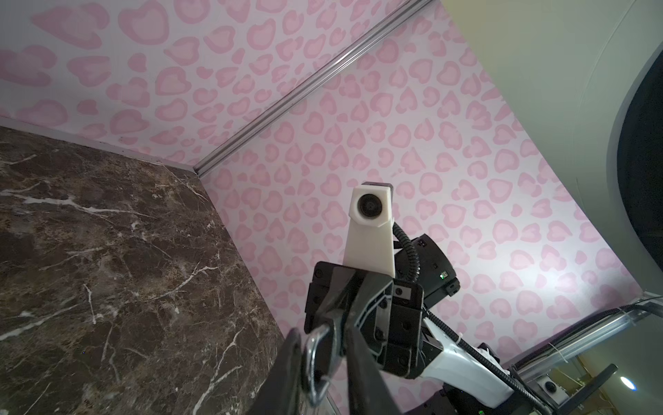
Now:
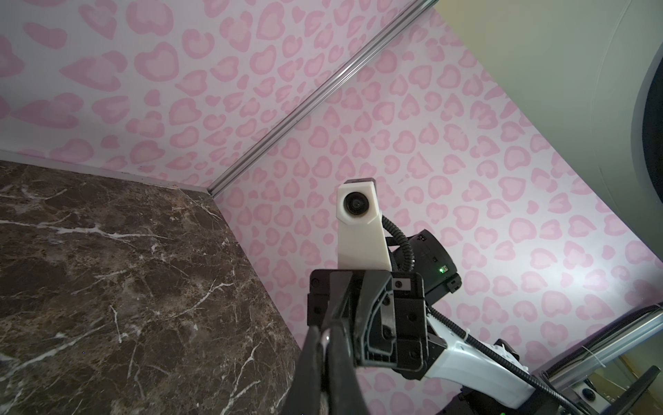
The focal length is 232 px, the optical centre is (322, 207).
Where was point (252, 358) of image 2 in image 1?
[234, 343]
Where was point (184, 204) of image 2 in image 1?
[168, 182]
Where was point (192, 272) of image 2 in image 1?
[174, 253]
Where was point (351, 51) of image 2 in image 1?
[353, 36]
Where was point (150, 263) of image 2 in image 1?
[129, 241]
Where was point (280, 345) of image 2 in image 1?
[263, 331]
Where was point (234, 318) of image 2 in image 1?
[218, 303]
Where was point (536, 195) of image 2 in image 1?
[521, 199]
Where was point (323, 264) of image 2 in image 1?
[311, 253]
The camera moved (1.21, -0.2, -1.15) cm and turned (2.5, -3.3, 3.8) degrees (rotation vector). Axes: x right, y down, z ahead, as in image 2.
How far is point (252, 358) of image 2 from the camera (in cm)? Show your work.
In image 1: (234, 343)
Lens distortion: small, but non-square pixels can throw off triangulation
Estimated depth ≈ 52.3 cm
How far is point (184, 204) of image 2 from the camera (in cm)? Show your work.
In image 1: (168, 182)
Lens distortion: small
Without the rotation = (168, 182) rotated by (-2.5, 3.3, -3.8) degrees = (186, 202)
Shift in x = 186 - 184 = 2 px, too small to triangulate
Estimated depth ≈ 64.1 cm
